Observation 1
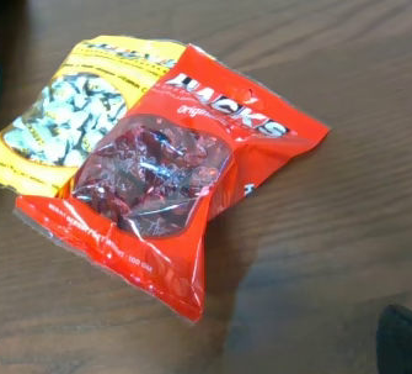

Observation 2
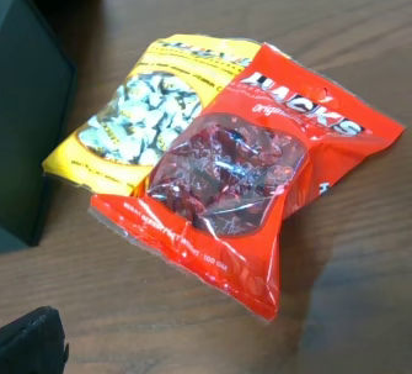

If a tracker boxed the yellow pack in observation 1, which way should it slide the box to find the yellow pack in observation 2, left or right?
right

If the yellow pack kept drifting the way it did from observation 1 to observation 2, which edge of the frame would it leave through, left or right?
right

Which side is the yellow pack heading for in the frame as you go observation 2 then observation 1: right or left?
left

